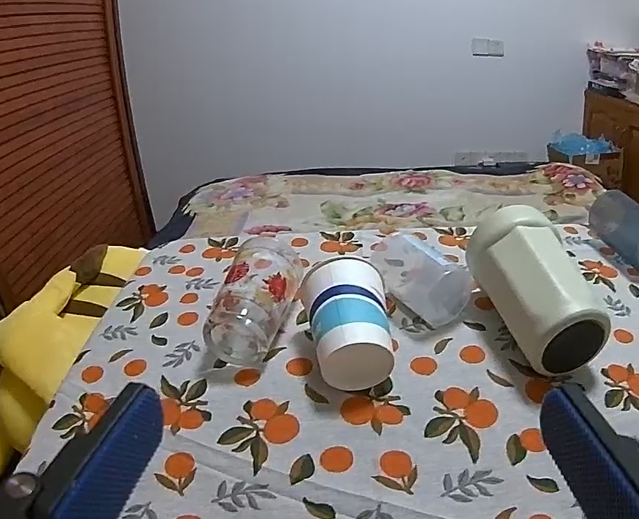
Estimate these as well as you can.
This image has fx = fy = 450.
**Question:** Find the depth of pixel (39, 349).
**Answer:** Roughly 493 mm from the viewpoint.

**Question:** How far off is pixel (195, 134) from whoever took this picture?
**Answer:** 2237 mm or so.

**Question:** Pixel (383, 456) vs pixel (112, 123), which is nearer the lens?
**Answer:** I'd say pixel (383, 456).

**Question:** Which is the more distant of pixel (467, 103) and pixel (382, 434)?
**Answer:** The farther one is pixel (467, 103).

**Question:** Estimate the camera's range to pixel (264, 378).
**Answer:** About 338 mm from the camera.

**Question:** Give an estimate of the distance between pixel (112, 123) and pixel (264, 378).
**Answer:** My estimate is 1111 mm.

